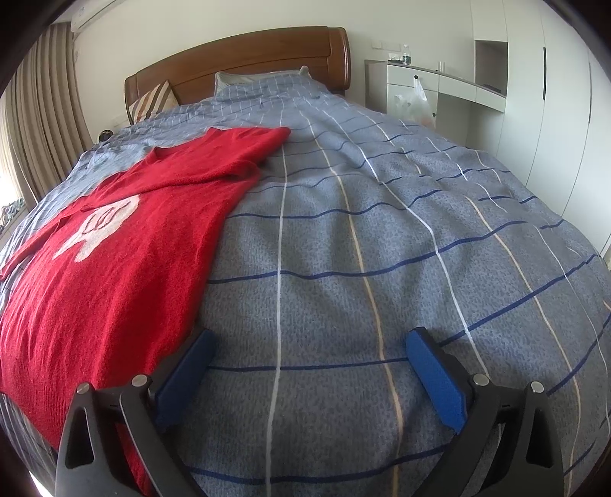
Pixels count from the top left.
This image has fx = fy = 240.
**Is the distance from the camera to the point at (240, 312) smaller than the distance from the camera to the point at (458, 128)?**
yep

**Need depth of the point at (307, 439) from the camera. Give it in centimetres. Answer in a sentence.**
The distance between the lens and the point at (307, 439) is 6.2cm.

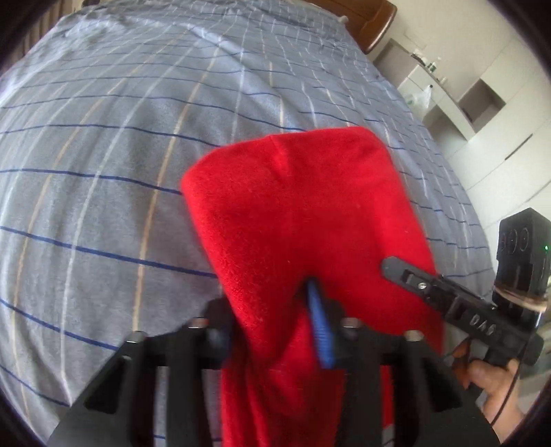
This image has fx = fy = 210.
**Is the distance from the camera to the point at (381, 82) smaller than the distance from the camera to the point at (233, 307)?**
nope

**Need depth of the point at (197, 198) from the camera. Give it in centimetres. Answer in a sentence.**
The distance between the lens and the point at (197, 198) is 10.6cm.

